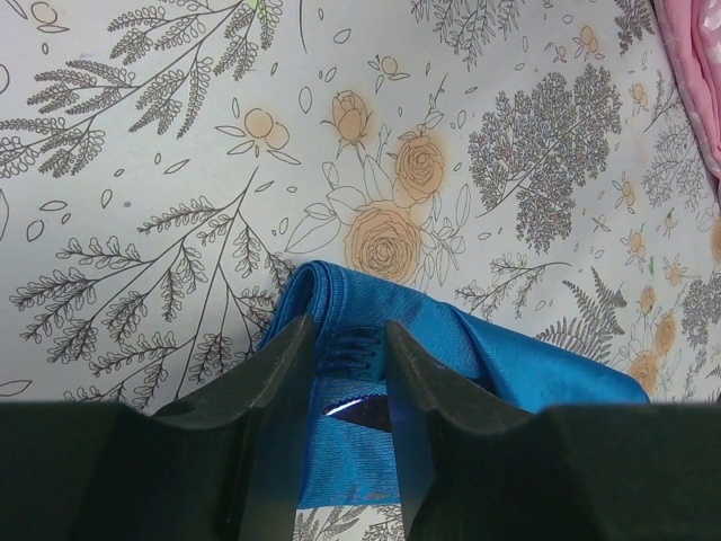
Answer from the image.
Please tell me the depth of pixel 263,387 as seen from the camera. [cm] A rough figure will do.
9cm
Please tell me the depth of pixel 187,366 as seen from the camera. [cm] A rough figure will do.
15cm
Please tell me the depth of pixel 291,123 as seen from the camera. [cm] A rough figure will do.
16cm
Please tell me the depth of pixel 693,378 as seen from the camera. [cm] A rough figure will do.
35cm
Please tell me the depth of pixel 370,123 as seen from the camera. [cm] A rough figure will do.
18cm
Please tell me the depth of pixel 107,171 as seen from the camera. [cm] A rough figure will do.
14cm
